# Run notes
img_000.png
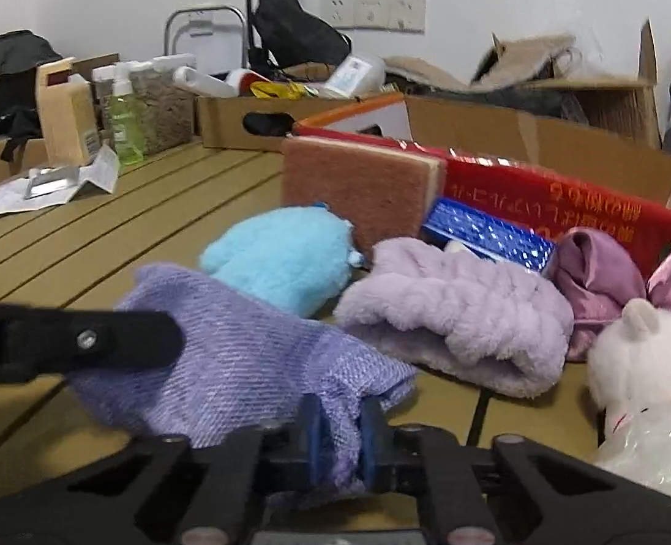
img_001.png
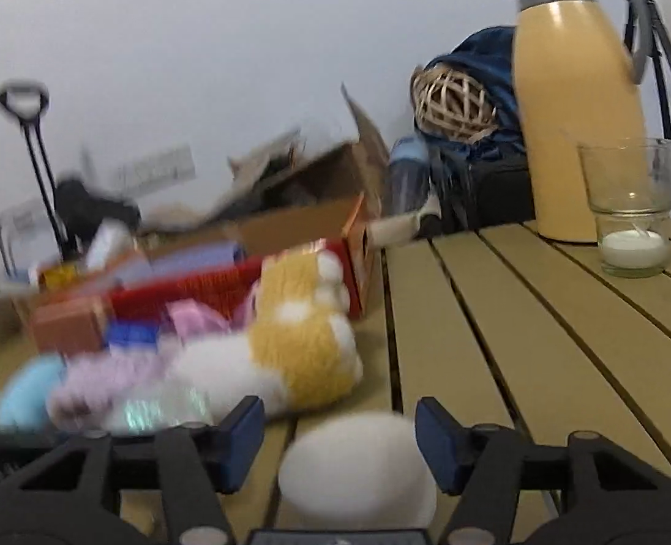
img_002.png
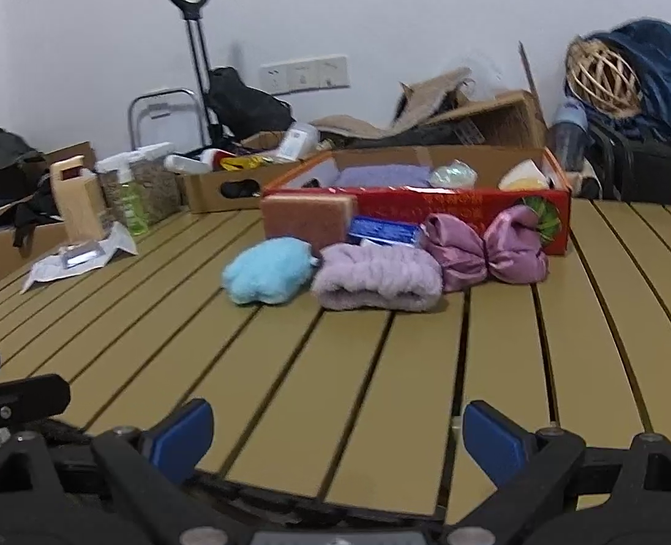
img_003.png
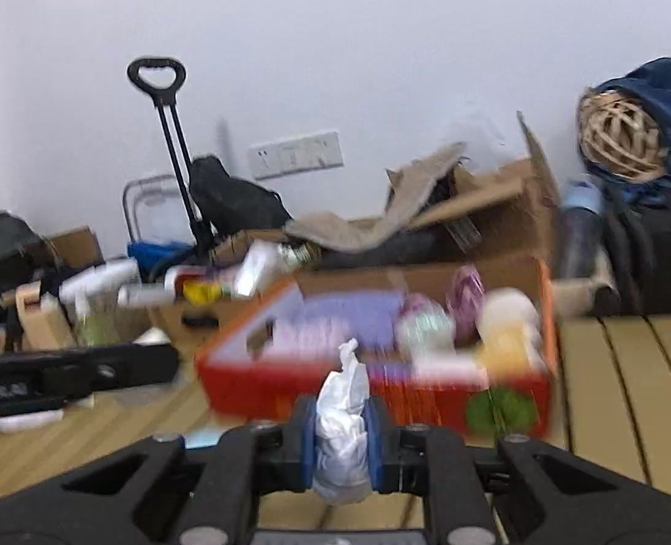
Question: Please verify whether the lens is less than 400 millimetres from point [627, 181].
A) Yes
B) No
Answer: B

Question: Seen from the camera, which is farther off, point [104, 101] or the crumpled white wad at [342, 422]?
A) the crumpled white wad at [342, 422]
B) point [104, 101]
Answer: B

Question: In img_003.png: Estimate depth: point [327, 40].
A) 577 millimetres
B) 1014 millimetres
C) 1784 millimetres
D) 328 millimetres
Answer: B

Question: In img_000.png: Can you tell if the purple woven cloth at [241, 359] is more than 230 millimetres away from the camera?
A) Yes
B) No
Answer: B

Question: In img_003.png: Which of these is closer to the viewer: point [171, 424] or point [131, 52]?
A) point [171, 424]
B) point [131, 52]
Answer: A

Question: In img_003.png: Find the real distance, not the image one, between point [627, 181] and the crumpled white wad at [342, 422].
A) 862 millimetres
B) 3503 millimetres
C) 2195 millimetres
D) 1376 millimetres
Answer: A

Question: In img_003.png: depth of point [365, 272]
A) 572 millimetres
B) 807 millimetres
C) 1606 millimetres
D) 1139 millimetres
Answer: A

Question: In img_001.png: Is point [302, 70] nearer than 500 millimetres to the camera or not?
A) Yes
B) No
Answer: B

